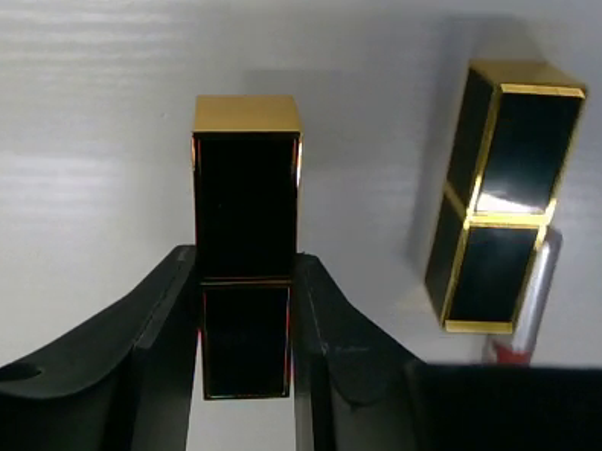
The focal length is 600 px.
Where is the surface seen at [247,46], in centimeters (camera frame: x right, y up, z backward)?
(-1.4, 4.7, -15.4)

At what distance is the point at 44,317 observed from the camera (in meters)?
0.194

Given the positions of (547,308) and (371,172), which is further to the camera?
(547,308)

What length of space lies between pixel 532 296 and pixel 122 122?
131 mm

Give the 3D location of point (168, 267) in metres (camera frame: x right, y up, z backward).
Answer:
(-0.029, -0.009, -0.128)

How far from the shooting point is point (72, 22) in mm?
149

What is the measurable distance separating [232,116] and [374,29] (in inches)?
2.01

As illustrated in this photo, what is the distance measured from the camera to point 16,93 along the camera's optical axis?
157mm

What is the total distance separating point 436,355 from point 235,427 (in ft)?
0.254

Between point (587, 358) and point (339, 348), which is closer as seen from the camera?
point (339, 348)

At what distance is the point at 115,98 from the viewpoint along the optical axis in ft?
0.522

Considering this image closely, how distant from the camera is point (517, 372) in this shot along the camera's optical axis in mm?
35

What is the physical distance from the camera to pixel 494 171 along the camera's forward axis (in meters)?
0.152

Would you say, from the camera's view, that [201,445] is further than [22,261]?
Yes

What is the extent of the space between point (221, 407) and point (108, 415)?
0.160 metres

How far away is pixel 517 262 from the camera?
0.167m

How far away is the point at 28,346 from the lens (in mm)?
200

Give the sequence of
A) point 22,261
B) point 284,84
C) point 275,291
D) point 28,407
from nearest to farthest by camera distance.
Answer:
point 28,407
point 275,291
point 284,84
point 22,261

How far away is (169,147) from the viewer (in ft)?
0.548

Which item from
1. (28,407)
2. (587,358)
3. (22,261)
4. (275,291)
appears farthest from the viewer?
(587,358)

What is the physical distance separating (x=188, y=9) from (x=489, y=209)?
3.66 inches

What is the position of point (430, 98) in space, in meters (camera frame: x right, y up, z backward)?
(0.035, 0.035, -0.164)

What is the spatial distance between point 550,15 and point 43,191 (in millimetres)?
148
